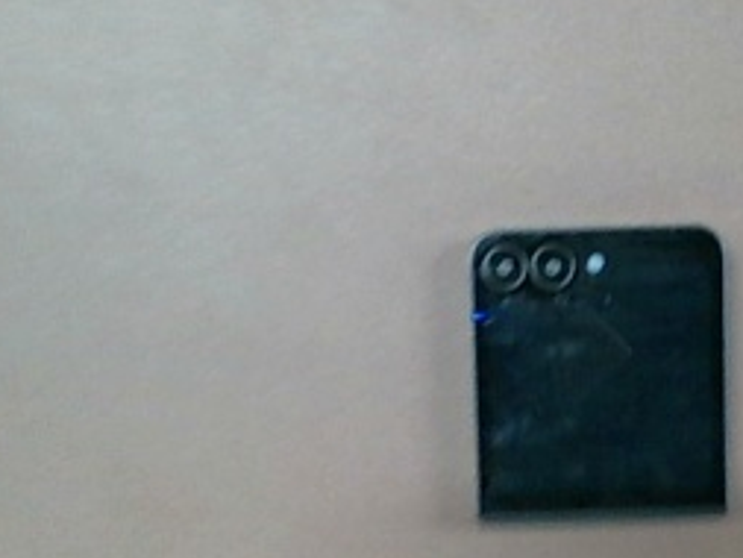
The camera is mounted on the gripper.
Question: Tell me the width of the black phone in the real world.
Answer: 7.2 cm

